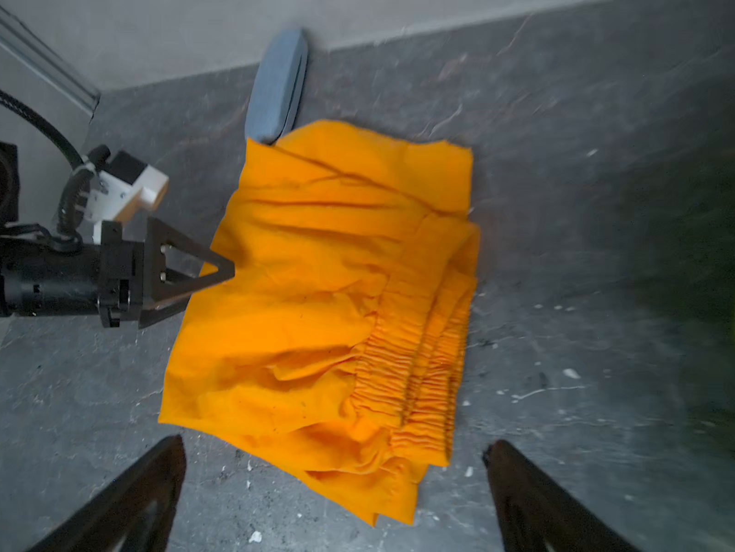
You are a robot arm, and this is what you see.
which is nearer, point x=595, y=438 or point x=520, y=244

Point x=595, y=438.

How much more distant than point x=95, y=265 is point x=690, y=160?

2.4 inches.

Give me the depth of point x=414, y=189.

11.5 inches.

